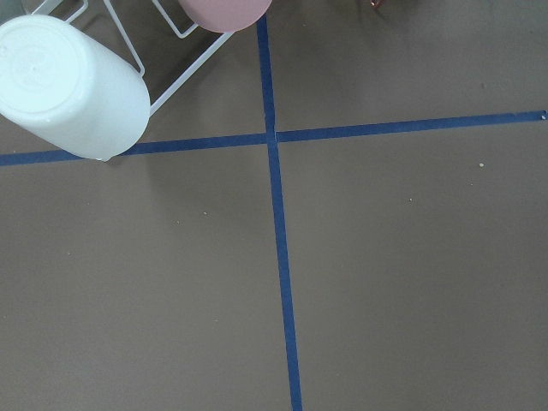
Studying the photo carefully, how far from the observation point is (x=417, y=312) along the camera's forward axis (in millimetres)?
377

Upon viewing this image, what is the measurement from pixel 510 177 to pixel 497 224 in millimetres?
47

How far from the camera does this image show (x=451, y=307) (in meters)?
0.38

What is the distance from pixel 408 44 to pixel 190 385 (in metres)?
0.38

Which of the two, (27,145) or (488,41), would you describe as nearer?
(27,145)

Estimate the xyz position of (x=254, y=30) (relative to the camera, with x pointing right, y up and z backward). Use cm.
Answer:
(-1.8, 16.2, -36.4)

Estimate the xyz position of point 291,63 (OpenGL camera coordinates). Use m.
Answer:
(0.016, 0.133, -0.367)

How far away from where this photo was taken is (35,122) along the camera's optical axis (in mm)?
199

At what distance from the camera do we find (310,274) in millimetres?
371

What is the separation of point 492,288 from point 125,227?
349mm

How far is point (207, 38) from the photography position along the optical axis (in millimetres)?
360

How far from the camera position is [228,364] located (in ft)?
1.20

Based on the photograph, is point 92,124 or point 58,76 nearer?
point 58,76

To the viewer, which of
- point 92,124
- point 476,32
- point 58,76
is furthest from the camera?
point 476,32

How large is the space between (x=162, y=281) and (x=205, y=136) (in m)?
0.14

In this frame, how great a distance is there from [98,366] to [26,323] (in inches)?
2.90

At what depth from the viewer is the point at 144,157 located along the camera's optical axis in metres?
0.36

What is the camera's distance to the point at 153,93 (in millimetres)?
358

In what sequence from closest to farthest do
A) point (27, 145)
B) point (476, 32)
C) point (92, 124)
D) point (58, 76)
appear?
point (58, 76), point (92, 124), point (27, 145), point (476, 32)

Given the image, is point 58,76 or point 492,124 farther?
point 492,124

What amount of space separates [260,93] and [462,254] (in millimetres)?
243

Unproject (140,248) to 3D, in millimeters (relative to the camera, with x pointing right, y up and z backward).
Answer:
(-121, -37, -360)

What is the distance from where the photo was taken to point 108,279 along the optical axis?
14.13 inches
